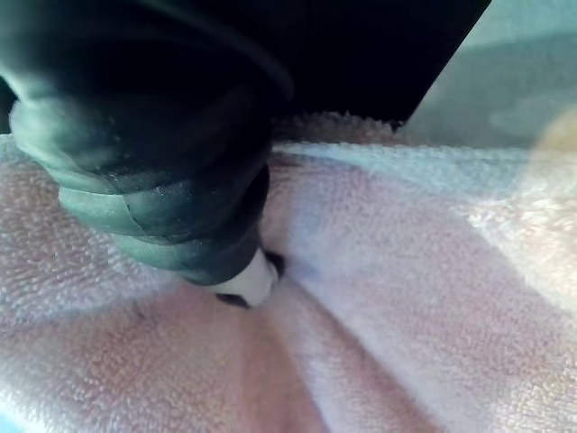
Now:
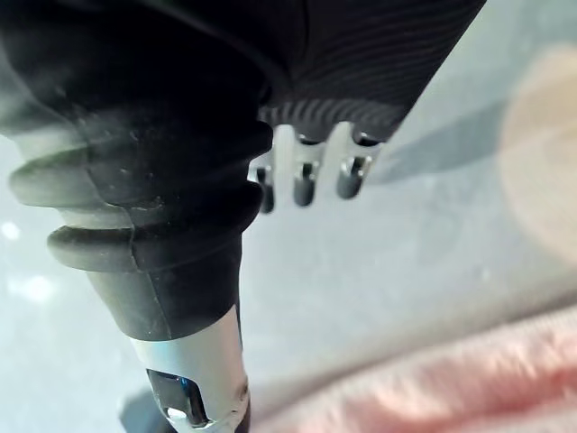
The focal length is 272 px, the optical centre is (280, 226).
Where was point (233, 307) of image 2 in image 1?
on the gripper
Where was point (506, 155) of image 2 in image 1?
out of view
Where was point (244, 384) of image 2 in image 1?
moved
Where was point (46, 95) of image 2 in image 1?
on the gripper
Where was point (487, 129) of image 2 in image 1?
out of view
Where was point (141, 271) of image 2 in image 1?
on the gripper
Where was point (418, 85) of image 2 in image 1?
on the gripper
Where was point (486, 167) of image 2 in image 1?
out of view
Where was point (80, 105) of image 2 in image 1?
on the gripper
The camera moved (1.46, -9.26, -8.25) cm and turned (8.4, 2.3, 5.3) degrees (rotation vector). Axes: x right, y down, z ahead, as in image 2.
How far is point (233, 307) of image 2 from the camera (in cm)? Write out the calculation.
Same point in image 1: it moves with the camera, so can't triangulate
Estimated depth ≈ 8.7 cm
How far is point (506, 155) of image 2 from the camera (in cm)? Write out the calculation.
Same point in image 1: out of view, so can't triangulate
Estimated depth ≈ 21.6 cm
